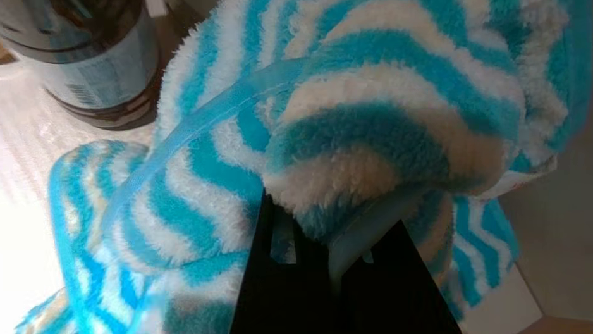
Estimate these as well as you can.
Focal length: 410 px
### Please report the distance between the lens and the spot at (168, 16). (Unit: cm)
~27.0 cm

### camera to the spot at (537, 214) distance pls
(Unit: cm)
~25.1 cm

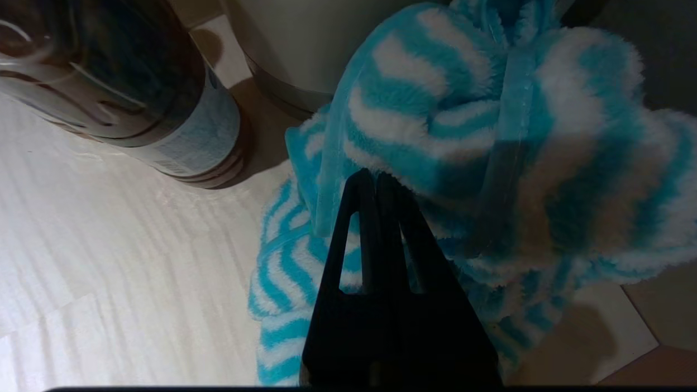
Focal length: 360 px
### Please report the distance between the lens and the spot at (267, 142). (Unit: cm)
~27.0 cm

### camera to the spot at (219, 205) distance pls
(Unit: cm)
~26.2 cm

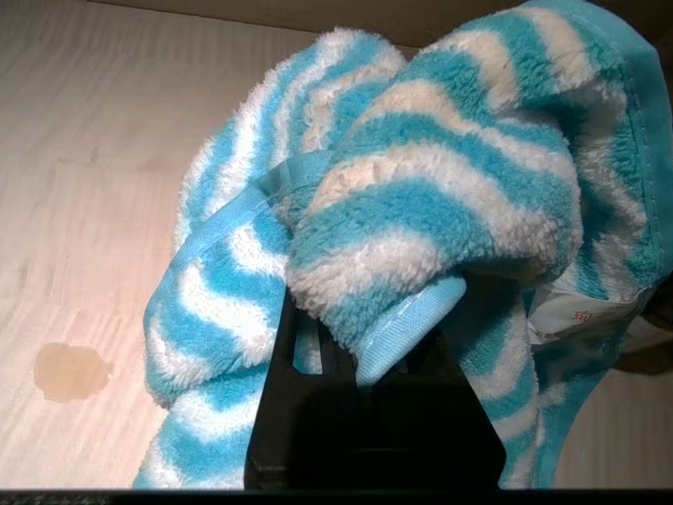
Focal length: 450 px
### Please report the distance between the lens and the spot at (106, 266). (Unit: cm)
~35.9 cm

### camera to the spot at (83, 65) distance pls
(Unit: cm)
~44.6 cm

